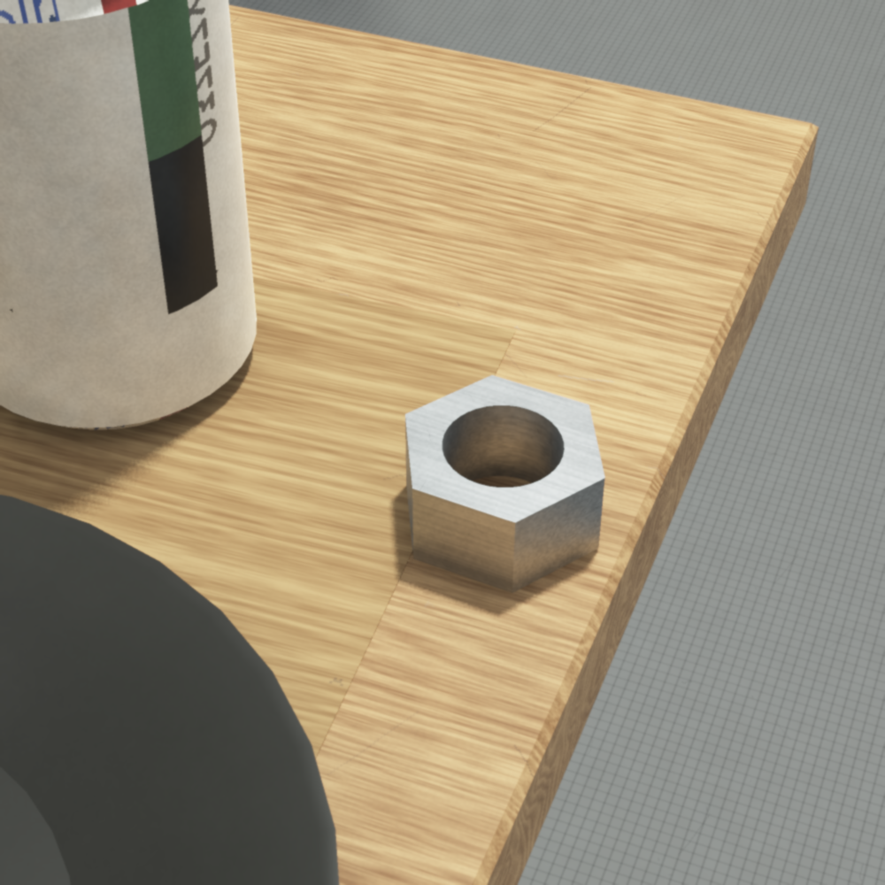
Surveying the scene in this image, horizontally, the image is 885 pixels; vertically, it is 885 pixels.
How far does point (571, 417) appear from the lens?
361 millimetres

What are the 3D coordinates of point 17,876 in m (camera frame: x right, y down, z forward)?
(-0.073, 0.074, 0.298)

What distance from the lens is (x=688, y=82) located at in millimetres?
2310

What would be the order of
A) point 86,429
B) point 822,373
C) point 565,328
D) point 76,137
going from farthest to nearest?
1. point 822,373
2. point 565,328
3. point 86,429
4. point 76,137

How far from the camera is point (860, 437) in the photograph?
1.79 m

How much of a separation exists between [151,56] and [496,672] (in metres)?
0.13

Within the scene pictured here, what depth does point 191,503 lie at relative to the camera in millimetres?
372

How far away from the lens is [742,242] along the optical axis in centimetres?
44.2

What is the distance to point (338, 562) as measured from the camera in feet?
1.18

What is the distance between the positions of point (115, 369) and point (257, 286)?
6.6cm

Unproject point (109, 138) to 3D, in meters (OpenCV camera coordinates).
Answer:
(-0.064, -0.058, 0.334)

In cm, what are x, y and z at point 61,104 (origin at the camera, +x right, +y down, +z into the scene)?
(-7.1, -6.3, 32.6)

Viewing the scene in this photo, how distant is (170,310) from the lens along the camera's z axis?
36.6 cm

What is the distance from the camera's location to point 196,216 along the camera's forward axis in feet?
1.17

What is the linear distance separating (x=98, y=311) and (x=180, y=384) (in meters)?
0.03

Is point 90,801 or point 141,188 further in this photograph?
point 141,188

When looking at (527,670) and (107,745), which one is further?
(527,670)

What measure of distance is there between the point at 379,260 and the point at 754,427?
1412 millimetres

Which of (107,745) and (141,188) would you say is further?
(141,188)

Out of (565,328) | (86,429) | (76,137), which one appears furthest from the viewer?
(565,328)

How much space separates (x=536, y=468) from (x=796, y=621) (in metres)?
1.28

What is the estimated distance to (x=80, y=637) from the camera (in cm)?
32.5

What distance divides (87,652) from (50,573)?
20mm
